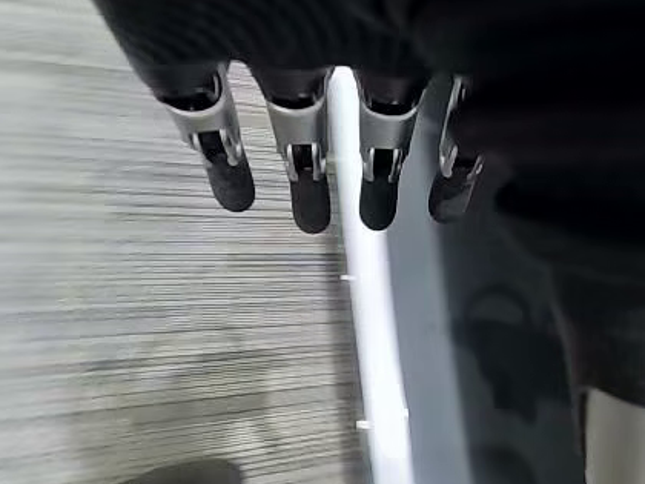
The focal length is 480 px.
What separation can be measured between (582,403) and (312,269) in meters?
0.524

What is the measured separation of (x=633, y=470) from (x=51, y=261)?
56.7 centimetres

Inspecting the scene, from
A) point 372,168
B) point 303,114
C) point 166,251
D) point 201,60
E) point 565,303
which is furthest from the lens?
point 166,251

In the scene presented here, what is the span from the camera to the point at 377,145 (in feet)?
0.541

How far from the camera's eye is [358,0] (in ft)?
0.219

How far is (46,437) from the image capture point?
1.529ft

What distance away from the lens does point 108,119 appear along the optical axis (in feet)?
1.965

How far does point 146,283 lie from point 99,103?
219mm

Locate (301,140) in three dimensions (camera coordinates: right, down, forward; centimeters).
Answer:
(-0.6, -3.2, 16.3)

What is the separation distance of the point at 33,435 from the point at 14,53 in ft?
1.375

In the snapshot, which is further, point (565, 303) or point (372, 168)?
point (372, 168)

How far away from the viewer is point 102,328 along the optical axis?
513 millimetres

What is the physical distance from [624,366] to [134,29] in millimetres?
87

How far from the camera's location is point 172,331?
527mm

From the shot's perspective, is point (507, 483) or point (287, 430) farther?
point (287, 430)

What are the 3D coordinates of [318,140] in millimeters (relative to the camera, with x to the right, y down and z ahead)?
(-1, -33, 166)

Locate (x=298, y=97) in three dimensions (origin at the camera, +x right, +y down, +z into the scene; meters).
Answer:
(-0.006, -0.040, 0.143)

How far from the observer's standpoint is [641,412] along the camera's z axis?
0.061 meters

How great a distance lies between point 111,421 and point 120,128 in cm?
32.9

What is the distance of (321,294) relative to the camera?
1.910 ft

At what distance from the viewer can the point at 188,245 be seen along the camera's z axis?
56.6cm

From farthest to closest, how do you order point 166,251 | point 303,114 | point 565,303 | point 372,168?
point 166,251
point 372,168
point 303,114
point 565,303

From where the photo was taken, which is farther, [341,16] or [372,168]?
[372,168]
